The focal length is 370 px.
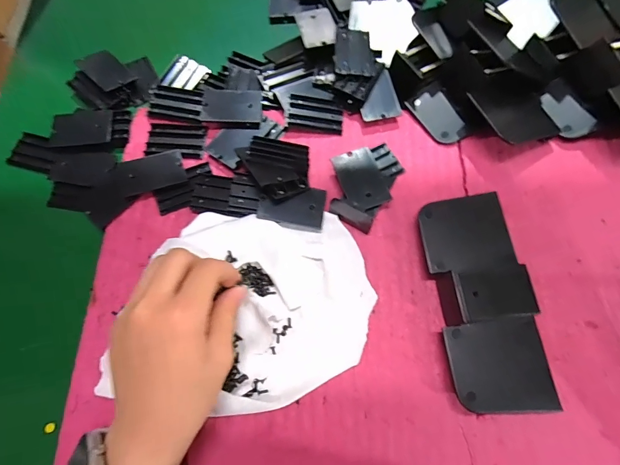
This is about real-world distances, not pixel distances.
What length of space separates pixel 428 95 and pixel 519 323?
0.217 meters

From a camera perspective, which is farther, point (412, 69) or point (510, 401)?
point (412, 69)

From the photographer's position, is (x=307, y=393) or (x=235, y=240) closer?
(x=307, y=393)

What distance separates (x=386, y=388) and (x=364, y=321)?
0.168 ft

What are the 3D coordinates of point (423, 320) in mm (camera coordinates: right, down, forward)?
(90, 70, 297)

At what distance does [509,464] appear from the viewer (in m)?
0.263

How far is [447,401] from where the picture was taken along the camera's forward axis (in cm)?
27.7

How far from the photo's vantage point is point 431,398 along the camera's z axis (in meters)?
0.277

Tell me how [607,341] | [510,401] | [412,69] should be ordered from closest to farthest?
[510,401]
[607,341]
[412,69]

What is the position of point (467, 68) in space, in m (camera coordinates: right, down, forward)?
(0.145, -0.152, 0.345)

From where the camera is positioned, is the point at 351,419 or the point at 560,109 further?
the point at 560,109

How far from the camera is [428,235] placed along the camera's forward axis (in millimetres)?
298

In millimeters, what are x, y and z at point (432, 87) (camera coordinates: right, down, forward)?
(116, -138, 354)

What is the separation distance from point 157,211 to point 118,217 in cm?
3.3

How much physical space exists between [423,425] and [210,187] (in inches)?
9.91

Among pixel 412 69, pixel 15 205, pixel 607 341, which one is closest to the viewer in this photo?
pixel 607 341

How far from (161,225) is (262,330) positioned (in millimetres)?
128

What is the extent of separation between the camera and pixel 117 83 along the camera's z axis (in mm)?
353

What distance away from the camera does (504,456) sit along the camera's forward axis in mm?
265

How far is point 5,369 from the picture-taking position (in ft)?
1.142

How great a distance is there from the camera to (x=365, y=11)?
1.228 feet

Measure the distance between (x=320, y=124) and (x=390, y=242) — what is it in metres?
0.128

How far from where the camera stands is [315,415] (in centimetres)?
27.3
